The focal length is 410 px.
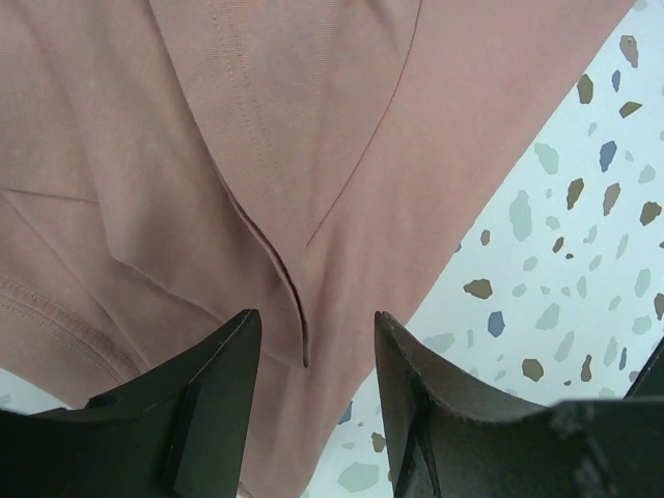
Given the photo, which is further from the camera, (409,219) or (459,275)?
(459,275)

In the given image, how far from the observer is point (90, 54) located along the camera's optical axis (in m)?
0.13

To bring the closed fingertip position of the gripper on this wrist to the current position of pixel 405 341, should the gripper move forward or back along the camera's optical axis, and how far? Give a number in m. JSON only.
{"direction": "back", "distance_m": 0.039}

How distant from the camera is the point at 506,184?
218mm

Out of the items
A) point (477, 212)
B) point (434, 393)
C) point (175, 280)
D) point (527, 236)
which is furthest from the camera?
point (527, 236)

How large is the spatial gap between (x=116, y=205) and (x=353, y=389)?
0.13 m

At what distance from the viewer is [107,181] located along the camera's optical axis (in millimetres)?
135

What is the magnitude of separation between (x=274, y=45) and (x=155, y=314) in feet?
0.38

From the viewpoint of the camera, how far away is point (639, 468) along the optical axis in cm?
3.1

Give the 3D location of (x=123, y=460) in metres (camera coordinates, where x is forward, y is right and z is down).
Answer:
(0.052, -0.028, 0.027)

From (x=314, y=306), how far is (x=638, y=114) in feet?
0.75

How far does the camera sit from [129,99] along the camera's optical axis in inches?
5.42

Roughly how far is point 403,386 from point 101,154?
4.81 inches

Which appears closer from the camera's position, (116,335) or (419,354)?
(419,354)

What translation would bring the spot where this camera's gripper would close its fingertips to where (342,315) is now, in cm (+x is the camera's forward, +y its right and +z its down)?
(4.1, 1.0, 0.5)

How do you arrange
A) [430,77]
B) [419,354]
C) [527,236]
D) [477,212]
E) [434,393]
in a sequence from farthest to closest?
1. [527,236]
2. [477,212]
3. [430,77]
4. [419,354]
5. [434,393]

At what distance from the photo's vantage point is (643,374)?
0.28m

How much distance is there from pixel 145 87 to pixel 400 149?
0.353ft

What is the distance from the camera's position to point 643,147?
0.25m

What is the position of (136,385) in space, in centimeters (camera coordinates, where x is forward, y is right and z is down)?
(8.1, -4.1, 2.7)

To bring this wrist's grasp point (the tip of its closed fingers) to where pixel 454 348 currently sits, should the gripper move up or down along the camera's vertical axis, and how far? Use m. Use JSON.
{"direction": "down", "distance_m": 0.029}

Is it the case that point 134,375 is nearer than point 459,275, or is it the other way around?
point 134,375

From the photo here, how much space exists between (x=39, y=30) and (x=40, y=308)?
0.314 ft

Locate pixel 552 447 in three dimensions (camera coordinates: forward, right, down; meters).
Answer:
(0.036, 0.019, 0.018)

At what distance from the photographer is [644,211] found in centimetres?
25.8

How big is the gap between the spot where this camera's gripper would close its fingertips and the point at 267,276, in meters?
0.03

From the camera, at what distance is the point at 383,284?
195 millimetres
